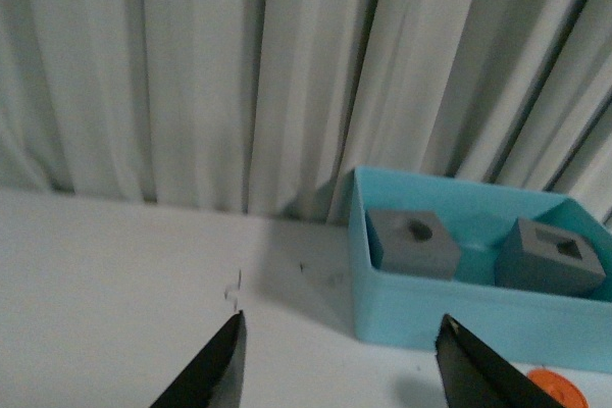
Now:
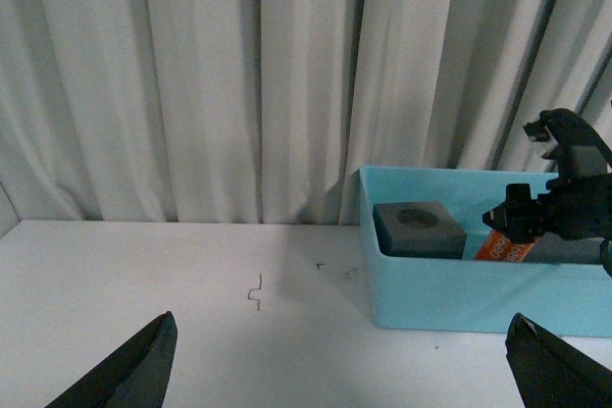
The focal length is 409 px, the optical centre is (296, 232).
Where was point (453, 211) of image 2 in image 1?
[449, 224]
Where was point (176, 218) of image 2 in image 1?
[155, 200]
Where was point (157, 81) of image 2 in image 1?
[146, 52]
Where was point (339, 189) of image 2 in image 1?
[331, 186]
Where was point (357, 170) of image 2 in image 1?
[352, 169]
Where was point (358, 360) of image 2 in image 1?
[336, 377]
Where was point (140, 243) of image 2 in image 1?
[113, 225]
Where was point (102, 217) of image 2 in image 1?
[74, 191]
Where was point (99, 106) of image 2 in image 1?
[78, 73]
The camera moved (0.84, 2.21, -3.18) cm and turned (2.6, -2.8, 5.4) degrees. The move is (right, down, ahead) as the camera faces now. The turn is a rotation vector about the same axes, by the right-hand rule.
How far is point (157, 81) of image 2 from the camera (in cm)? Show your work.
Same point in image 1: (146, 52)
Lens distortion: small
Corrected for the turn = (146, 52) rotated by (-2.6, 2.8, -5.4) degrees = (156, 90)
Shift in y = 90 - 81 = 9 px, too small to triangulate
Estimated depth ≈ 52.3 cm
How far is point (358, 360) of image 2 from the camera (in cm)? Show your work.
Same point in image 1: (336, 377)
Lens distortion: small
Corrected for the turn = (336, 377) rotated by (-2.6, 2.8, -5.4) degrees = (372, 394)
Shift in y = 394 - 360 = 34 px
Pixels from centre = 394 - 232 = 162 px
Depth = (focal length * move down - pixels from centre * move ahead) / shift = (409 * 2.21 - 162 * (-3.18)) / 34 = (903.89 - (-515.16)) / 34 = 1419.05 / 34 = 41.7 cm
